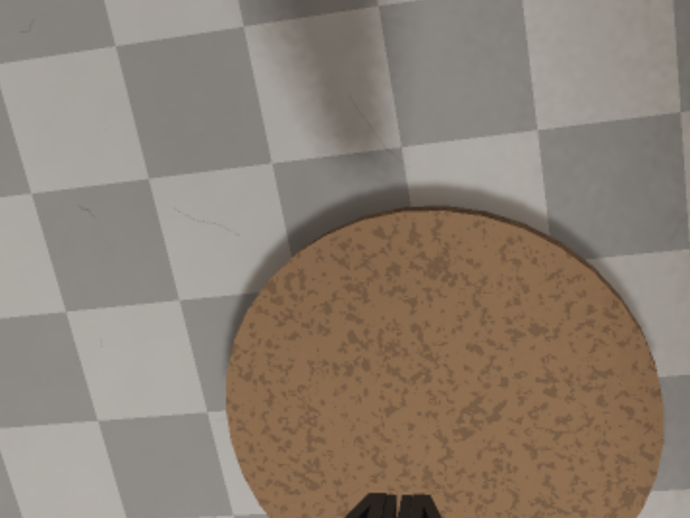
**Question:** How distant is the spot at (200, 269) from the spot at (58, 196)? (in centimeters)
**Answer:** Roughly 3.2 centimeters

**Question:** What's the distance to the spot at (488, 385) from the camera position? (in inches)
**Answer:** Roughly 6.7 inches

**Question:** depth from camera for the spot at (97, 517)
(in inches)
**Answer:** Roughly 8.2 inches

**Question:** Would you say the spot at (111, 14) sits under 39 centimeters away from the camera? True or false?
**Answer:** True

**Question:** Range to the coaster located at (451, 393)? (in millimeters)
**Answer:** Roughly 173 millimeters

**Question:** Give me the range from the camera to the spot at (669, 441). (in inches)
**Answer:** Roughly 6.7 inches

